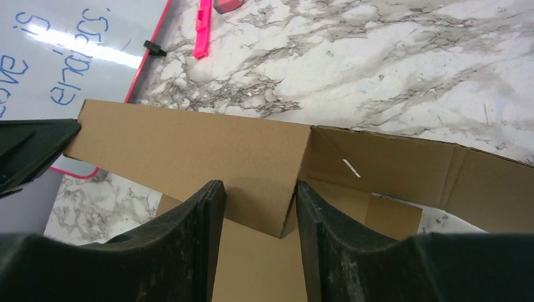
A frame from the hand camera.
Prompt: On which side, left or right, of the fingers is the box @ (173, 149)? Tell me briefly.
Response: Confirmed: left.

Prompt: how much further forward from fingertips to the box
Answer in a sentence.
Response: I'd say 4.2 cm.

